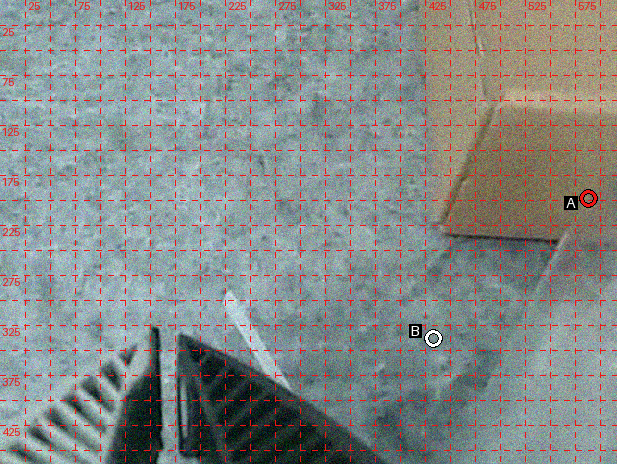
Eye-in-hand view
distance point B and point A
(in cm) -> 4.8cm
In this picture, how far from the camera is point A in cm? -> 18.3cm
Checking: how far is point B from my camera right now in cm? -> 18.2cm
